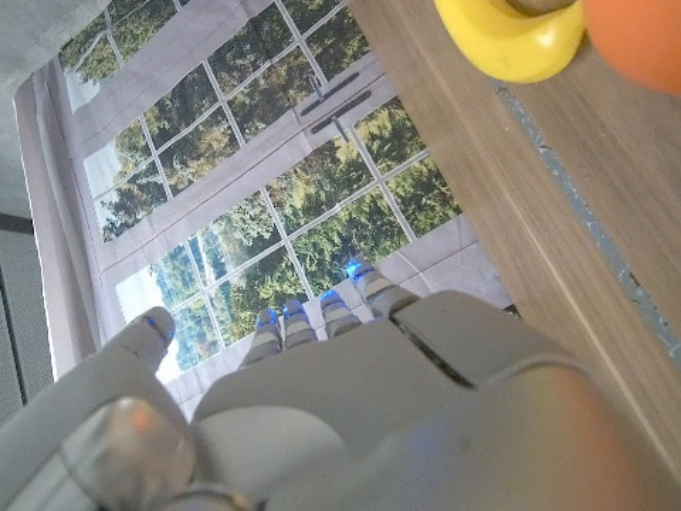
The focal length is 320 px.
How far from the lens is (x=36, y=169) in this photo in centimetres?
72.7

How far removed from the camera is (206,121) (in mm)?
668

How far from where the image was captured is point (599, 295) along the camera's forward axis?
12.55 inches

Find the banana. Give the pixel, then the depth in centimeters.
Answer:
[510,34], 22.6 centimeters

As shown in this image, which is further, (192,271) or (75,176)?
(75,176)

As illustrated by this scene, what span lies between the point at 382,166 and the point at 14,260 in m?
1.512

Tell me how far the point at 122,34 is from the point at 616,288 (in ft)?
3.468

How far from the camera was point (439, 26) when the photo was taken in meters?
0.358

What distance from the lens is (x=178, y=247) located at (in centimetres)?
63.0

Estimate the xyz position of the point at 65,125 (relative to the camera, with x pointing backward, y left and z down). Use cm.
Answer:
(-75.3, 73.7, -32.2)

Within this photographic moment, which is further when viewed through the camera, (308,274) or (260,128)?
(260,128)

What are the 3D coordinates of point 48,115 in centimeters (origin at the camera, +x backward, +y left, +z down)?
(-76.6, 80.3, -35.6)

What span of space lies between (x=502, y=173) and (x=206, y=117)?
0.587m

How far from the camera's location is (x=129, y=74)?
73.1 cm

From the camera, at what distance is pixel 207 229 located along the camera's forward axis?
62.6 cm

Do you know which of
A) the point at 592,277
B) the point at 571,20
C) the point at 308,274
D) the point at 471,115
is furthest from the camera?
the point at 308,274

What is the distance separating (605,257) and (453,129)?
0.224m

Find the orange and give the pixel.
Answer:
(674, 41)

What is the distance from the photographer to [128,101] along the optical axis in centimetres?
72.0
